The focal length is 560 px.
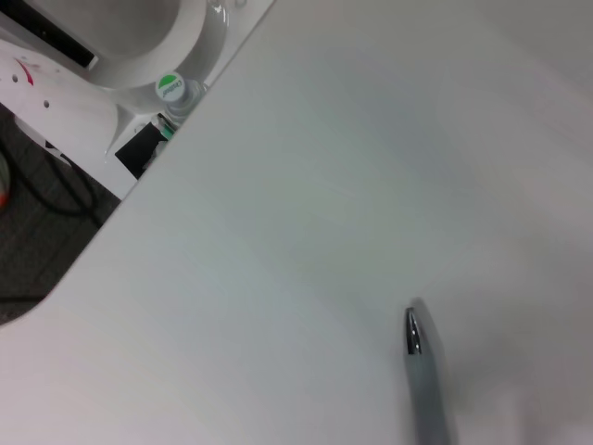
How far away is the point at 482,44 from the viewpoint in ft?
0.702

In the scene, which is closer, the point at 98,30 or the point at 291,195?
the point at 291,195

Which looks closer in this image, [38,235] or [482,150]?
[482,150]

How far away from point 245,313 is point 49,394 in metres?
0.083

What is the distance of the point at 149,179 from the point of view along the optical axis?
0.730 ft

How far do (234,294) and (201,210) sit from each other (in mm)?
35

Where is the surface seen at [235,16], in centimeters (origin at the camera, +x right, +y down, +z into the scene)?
(-8.3, -25.7, 69.9)

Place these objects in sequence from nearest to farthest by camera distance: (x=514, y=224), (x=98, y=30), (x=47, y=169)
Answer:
1. (x=514, y=224)
2. (x=98, y=30)
3. (x=47, y=169)

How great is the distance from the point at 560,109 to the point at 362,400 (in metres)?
0.131

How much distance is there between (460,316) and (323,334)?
5.2 centimetres

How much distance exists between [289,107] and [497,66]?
0.080m

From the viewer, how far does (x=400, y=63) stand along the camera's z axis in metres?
0.216

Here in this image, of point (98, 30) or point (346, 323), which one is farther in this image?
point (98, 30)

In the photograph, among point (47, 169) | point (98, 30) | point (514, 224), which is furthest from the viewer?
point (47, 169)

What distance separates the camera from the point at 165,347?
0.218 m

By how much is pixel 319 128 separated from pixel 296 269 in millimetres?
55

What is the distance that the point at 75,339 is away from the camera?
0.221 meters

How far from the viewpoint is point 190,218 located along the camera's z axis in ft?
0.722

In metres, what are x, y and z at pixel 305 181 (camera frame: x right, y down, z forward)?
(0.001, -0.017, 0.217)

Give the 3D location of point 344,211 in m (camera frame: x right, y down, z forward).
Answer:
(0.016, -0.005, 0.215)

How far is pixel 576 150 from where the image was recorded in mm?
209

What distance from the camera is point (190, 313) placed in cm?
21.8

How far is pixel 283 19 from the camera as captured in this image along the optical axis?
0.724 feet
